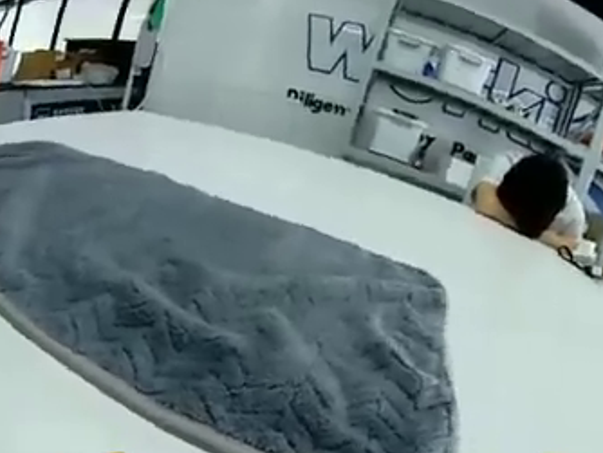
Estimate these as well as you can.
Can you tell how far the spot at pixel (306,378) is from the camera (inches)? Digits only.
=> 8.2
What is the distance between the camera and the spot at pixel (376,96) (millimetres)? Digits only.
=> 2544
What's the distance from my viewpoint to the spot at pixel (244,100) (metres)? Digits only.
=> 2.682
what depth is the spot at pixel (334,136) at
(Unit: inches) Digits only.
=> 104.1
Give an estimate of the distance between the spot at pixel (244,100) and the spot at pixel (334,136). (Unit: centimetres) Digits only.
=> 71.5
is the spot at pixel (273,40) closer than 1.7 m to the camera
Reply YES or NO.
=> NO.
